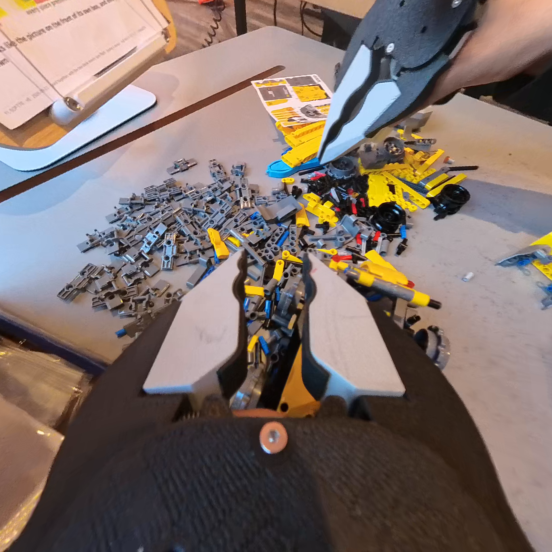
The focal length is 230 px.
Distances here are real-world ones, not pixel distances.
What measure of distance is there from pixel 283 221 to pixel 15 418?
233mm

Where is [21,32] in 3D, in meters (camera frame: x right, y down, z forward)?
(-0.229, -0.218, 0.208)

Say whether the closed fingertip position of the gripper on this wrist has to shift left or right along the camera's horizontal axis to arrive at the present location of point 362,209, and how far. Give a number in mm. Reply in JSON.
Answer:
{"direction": "right", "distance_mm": 101}

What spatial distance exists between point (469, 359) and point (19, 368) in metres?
0.331

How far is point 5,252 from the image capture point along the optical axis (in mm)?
230

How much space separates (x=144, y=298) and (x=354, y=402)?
0.639 feet

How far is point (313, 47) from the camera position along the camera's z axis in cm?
50.3

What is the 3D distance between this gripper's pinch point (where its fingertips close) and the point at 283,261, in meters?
0.075

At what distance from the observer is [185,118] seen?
1.167 feet

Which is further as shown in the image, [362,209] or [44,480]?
[362,209]

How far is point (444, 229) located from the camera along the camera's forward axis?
0.876 ft

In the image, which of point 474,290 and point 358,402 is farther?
point 474,290

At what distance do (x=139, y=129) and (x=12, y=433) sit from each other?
1.237 ft

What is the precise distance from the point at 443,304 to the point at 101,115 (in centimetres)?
51.3

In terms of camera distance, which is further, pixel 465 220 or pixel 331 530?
pixel 465 220

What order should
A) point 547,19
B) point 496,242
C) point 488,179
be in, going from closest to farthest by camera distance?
point 547,19, point 496,242, point 488,179

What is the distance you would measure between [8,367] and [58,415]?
0.146 ft

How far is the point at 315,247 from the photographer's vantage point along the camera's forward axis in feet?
0.808

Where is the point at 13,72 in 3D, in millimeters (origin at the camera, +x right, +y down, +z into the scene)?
(-229, -178, 203)

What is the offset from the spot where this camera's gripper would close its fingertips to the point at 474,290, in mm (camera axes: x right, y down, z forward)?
(198, 29, 78)

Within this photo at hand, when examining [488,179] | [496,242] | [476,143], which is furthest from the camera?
[476,143]

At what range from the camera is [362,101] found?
234mm

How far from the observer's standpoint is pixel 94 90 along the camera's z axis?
9.42 inches

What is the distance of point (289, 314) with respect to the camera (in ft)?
0.638

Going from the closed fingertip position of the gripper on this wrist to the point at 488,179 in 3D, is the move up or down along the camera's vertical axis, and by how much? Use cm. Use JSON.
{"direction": "up", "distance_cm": 11.5}

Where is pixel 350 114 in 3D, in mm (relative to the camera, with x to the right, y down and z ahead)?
(78, -169, 242)

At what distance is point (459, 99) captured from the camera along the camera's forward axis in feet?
1.352
